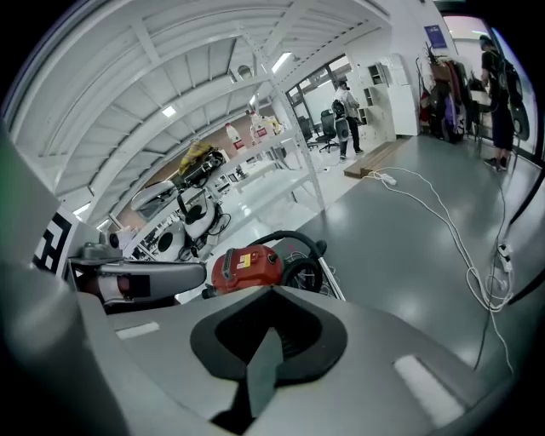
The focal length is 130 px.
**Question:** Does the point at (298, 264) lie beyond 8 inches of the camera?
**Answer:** yes

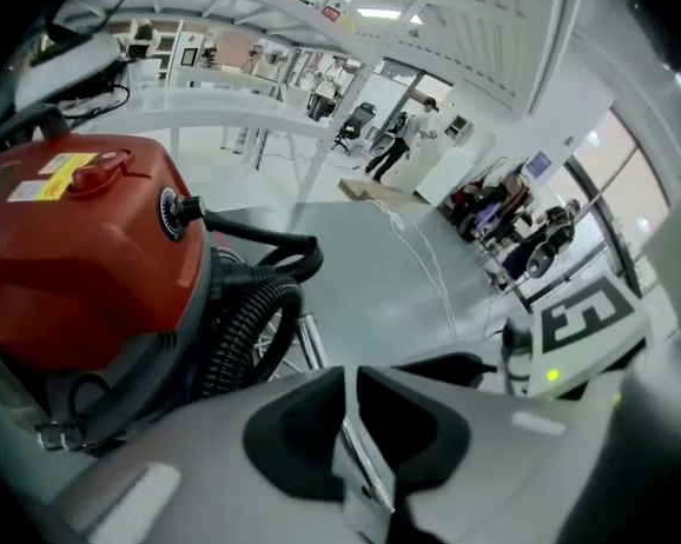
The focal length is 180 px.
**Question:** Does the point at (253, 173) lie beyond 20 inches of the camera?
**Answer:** yes

